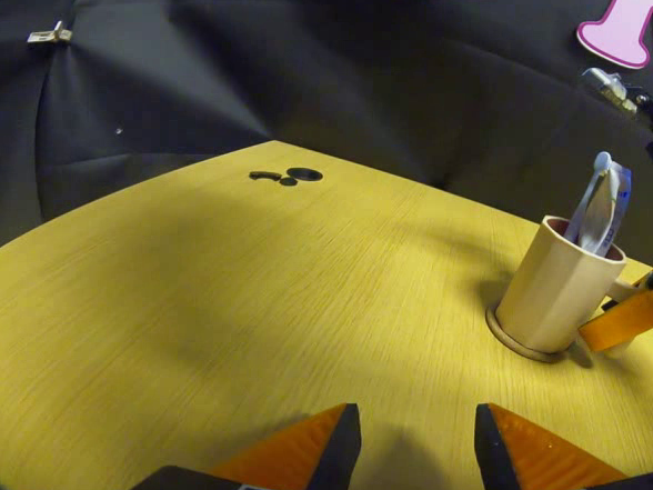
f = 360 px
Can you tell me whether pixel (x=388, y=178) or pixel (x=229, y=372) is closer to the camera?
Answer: pixel (x=229, y=372)
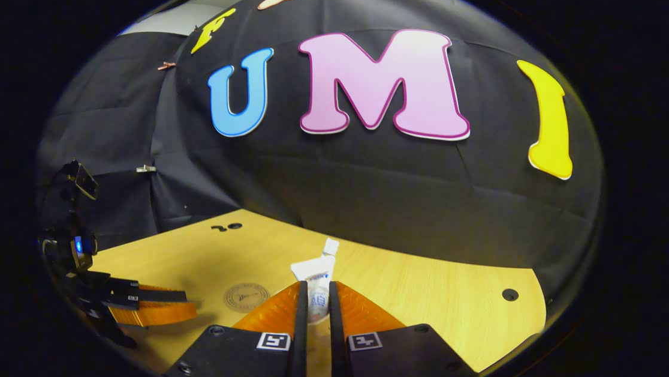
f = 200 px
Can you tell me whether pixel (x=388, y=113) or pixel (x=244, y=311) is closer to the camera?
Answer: pixel (x=244, y=311)
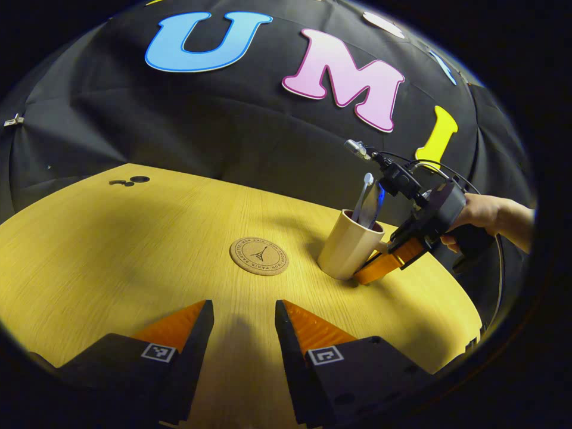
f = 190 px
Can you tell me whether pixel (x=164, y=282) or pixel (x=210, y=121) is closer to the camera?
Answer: pixel (x=164, y=282)
